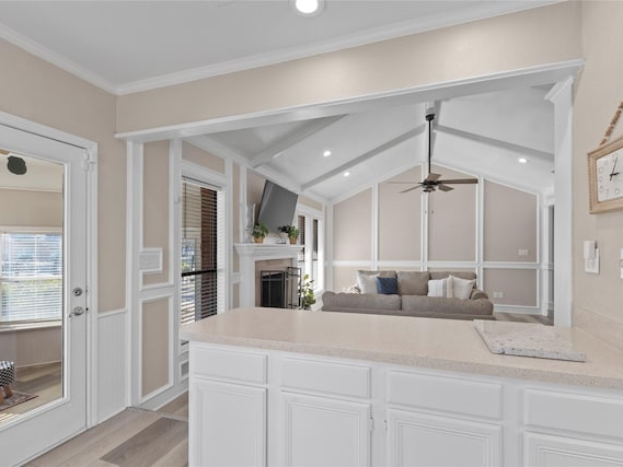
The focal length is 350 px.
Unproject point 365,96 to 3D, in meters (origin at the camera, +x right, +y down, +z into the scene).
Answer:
(0.30, -0.77, 1.94)

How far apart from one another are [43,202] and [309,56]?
1.87 meters

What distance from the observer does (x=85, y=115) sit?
2.41 m

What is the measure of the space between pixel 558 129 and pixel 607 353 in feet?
3.74

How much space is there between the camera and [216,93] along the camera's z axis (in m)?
2.31

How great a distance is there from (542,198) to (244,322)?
24.1 feet

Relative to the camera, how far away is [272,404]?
61.0 inches

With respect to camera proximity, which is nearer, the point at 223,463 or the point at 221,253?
the point at 223,463

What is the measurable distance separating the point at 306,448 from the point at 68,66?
8.74 ft

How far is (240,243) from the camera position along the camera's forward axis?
13.8ft

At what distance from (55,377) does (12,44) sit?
2010 mm

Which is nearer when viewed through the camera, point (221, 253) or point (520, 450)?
point (520, 450)

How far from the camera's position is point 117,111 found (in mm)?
2640

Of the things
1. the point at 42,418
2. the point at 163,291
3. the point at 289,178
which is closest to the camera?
the point at 42,418

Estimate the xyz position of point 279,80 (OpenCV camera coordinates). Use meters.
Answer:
(-0.20, -0.95, 2.15)

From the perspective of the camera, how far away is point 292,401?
4.95 feet

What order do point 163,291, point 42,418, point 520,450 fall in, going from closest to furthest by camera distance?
1. point 520,450
2. point 42,418
3. point 163,291

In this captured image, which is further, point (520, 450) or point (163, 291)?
point (163, 291)

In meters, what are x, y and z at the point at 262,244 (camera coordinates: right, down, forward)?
(-0.64, 0.14, 4.48)

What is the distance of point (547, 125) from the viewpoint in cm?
435

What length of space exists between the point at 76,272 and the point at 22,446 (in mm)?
1023

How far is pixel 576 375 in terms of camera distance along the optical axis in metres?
1.13

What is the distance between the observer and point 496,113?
4.40 m
